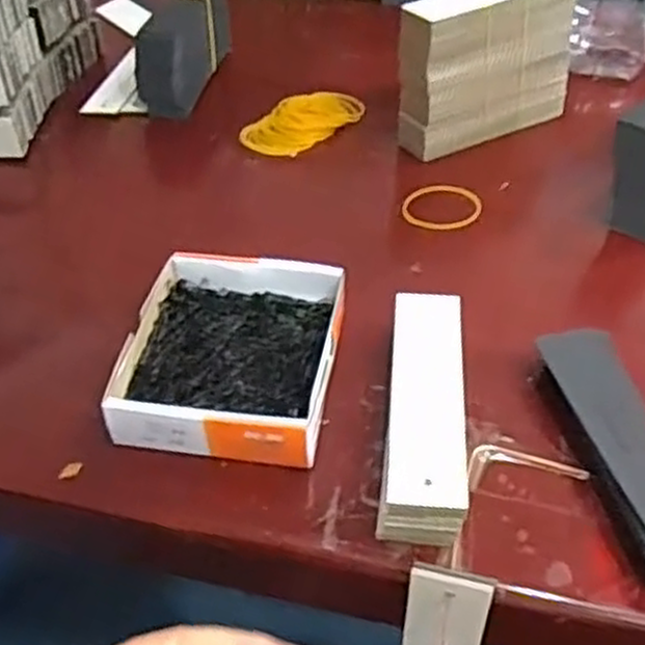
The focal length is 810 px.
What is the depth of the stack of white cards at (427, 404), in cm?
37.9
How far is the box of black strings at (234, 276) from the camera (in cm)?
40.9
